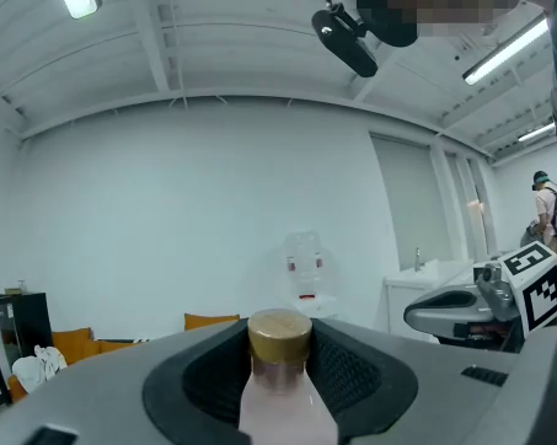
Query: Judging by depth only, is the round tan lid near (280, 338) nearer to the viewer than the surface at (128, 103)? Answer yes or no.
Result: Yes.
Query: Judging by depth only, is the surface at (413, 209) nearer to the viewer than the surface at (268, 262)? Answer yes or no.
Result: No.
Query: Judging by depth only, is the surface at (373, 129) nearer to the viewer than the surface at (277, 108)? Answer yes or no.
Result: No.
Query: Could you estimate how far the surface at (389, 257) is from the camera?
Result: ~6.0 ft.
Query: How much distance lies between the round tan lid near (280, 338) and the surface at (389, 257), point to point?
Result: ~7.1 ft.
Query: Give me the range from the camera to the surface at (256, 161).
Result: ~5.5 ft.
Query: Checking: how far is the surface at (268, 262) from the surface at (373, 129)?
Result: ~7.2 ft.
